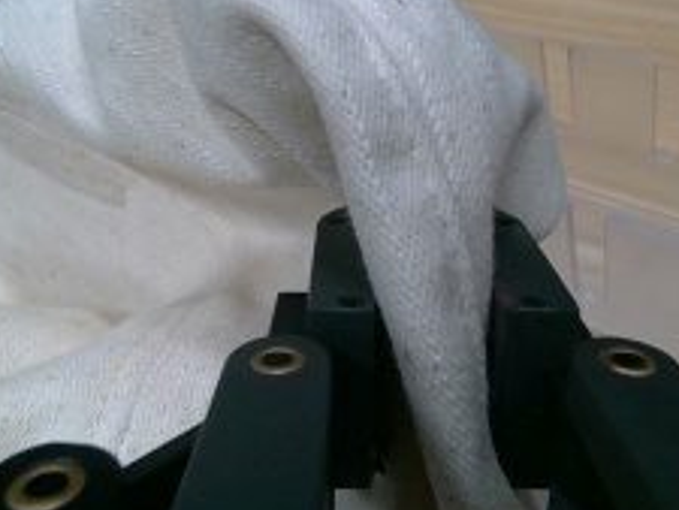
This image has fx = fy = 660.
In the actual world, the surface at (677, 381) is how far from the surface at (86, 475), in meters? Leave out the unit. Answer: 0.063
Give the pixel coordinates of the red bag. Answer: no red bag in view
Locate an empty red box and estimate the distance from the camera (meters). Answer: not found
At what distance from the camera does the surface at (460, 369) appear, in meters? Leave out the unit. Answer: 0.085
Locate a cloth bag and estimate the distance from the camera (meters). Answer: (433, 282), 0.085 metres
